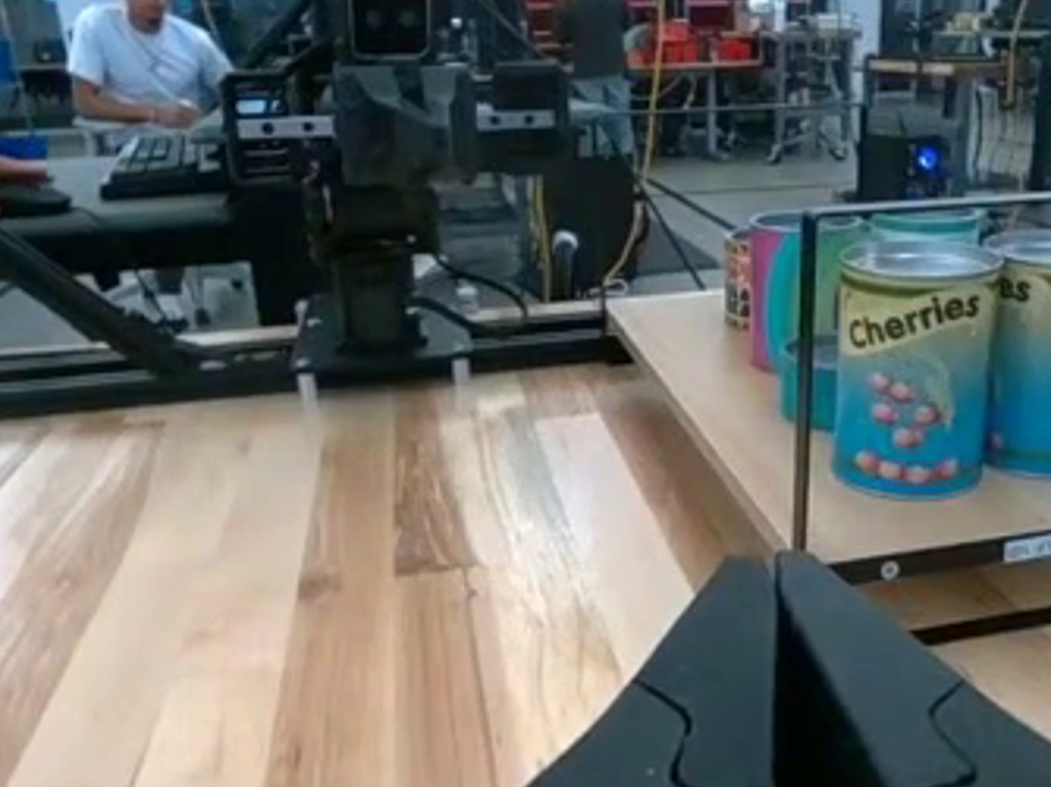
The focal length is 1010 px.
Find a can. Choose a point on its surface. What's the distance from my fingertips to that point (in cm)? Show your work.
Where the fingertips would meet: at (766, 600), depth ≈ 10.9 cm
Can: at (917, 299), depth ≈ 40.9 cm
Ahead = object depth - fingertip depth = 40.9 - 10.9 = 30.0 cm
Right of the fingertips ≈ 9.1 cm
Down from the fingertips ≈ -7.1 cm
Straight-line distance = sqrt(ahead^2 + right^2 + down^2) = sqrt(30.0^2 + 9.1^2 + (-7.1)^2) = 32.1 cm
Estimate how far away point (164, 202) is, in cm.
114.3
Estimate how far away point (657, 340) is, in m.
0.671
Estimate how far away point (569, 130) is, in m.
0.604
